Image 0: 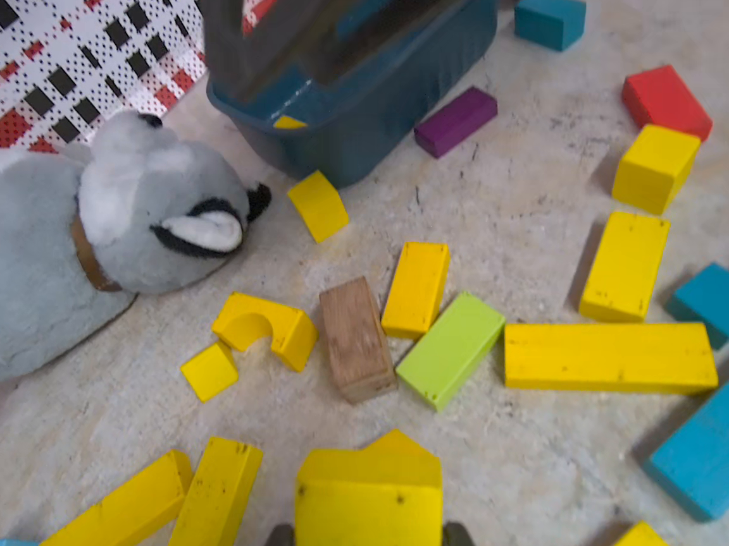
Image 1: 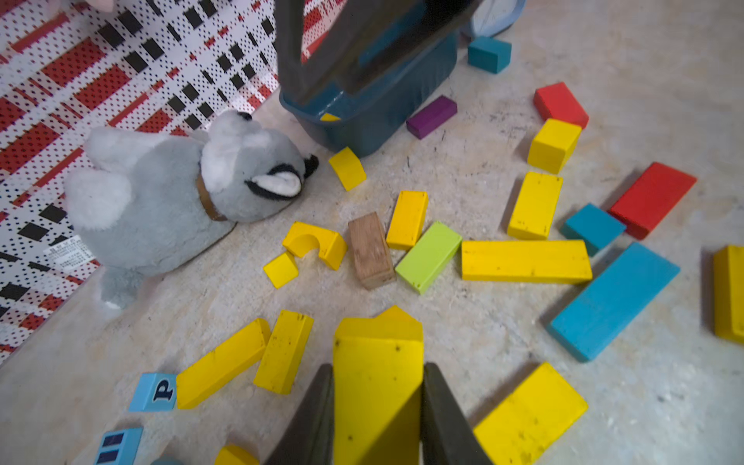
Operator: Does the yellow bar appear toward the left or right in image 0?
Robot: right
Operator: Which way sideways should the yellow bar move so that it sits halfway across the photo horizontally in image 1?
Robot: left
